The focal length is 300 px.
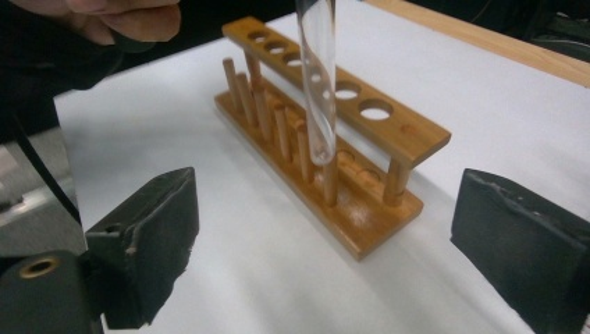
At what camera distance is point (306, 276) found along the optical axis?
0.21 metres

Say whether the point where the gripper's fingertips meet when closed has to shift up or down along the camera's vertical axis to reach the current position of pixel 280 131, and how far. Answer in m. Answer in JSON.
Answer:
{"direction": "up", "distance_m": 0.035}

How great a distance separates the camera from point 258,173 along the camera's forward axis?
283 millimetres

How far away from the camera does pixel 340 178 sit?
252 mm

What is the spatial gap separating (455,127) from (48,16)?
0.34 m

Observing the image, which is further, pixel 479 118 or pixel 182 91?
pixel 182 91

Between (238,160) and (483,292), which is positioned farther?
(238,160)

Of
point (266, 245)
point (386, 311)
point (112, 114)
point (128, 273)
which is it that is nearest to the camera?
point (128, 273)

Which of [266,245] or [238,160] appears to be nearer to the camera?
[266,245]

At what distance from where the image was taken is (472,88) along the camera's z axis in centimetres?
34.6

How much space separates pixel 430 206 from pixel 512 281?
0.18 metres

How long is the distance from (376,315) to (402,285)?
0.03m

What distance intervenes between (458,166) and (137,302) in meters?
0.28

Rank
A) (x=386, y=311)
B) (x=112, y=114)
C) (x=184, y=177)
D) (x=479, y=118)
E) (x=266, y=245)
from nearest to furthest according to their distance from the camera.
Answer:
(x=184, y=177) < (x=386, y=311) < (x=266, y=245) < (x=479, y=118) < (x=112, y=114)

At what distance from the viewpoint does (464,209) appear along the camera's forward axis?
8.4 cm

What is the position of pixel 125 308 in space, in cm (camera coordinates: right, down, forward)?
(-3.7, 3.1, 6.5)

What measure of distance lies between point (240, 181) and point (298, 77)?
0.354 ft

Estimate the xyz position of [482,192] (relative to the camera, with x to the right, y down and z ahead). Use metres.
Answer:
(0.048, 0.007, 0.077)

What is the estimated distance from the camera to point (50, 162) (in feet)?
4.14

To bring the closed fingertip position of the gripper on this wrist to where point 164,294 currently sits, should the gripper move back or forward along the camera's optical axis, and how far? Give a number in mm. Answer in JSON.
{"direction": "back", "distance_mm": 37}

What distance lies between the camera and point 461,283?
7.98 inches

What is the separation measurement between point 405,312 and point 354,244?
5.3cm

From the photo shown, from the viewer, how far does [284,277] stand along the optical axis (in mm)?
215

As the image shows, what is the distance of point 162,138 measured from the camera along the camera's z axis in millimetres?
329

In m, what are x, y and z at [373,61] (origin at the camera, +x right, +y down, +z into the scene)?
(0.105, -0.139, 0.401)

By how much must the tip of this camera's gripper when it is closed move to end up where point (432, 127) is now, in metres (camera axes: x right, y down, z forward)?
(0.074, -0.030, 0.070)

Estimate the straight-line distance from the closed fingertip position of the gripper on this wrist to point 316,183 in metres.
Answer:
0.14
